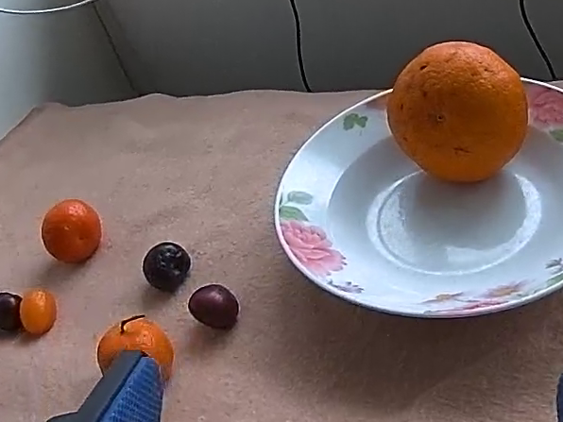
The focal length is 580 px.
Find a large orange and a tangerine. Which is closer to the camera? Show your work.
Large orange: pixel (458, 110), depth ≈ 27.6 cm
Tangerine: pixel (70, 229), depth ≈ 33.5 cm
Compare the depths: 27.6 < 33.5
Answer: large orange
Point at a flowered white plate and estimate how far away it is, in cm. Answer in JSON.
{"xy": [390, 238], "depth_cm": 29.4}
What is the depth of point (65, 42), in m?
0.588
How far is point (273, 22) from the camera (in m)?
0.558
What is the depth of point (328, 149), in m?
0.328
